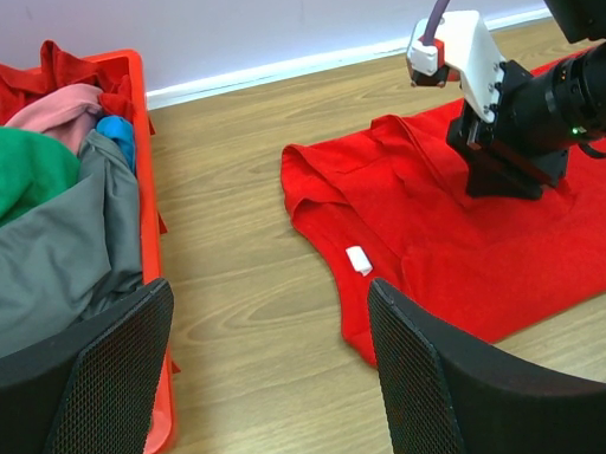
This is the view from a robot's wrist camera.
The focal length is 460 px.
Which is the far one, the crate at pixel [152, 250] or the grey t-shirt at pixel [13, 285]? crate
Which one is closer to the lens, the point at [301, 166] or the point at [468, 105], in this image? point at [468, 105]
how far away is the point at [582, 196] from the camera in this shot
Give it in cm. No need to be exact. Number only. 47
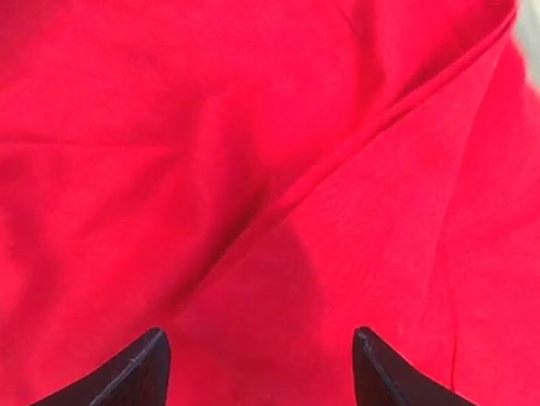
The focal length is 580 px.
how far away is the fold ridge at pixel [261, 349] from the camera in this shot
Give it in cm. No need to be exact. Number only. 18
